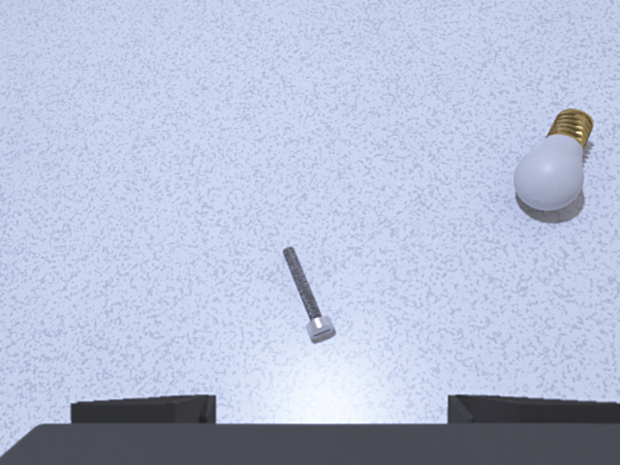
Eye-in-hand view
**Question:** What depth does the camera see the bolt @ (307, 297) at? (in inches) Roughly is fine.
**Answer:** Around 10 inches.

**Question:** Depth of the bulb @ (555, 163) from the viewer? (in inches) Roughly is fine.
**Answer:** It's 9 inches away.

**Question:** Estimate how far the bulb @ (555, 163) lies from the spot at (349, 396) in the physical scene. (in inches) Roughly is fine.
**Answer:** They're about 5 inches apart.

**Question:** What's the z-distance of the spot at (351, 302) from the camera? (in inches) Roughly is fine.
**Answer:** It's about 10 inches away.

